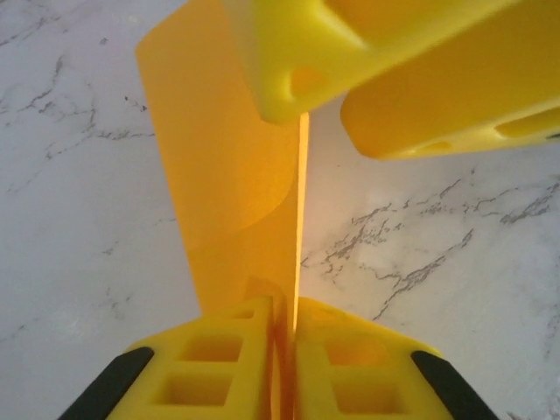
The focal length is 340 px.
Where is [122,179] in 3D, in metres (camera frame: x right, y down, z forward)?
(-0.060, -0.011, 0.131)

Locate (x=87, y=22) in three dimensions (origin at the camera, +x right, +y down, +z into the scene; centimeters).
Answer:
(-9.1, -8.8, 16.0)

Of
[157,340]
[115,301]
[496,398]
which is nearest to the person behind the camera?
[157,340]

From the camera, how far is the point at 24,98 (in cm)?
14.9

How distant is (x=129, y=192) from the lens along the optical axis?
0.129m

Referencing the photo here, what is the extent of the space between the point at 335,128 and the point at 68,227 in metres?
0.107

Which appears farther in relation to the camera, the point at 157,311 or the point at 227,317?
the point at 157,311

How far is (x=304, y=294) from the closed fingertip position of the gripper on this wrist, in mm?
18

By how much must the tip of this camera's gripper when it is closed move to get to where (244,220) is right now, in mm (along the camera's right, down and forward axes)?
(-12, -26, 19)

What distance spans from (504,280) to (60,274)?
0.150 m

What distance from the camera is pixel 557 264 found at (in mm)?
106

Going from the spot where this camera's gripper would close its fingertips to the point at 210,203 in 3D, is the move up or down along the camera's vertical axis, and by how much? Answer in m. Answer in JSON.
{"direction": "up", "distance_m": 0.031}

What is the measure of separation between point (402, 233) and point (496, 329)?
0.129 ft

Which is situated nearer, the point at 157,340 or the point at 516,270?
the point at 157,340

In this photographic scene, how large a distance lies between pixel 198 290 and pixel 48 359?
2.15 inches

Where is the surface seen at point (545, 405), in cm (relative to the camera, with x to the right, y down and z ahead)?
(7.4, 5.5, 9.5)

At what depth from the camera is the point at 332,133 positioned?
0.420 ft

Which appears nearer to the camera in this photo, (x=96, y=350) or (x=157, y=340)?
(x=157, y=340)

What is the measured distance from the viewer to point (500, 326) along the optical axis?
102mm

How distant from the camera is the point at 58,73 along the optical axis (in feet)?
0.498

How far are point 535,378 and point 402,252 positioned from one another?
0.164 ft

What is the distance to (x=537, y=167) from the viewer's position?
11.6 centimetres

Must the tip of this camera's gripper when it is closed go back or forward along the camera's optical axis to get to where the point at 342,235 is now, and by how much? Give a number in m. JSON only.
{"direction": "forward", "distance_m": 0.021}

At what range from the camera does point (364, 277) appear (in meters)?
0.111

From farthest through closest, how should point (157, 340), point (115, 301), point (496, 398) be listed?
point (115, 301) → point (496, 398) → point (157, 340)

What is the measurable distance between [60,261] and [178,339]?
0.082 m

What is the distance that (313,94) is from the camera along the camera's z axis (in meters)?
0.041
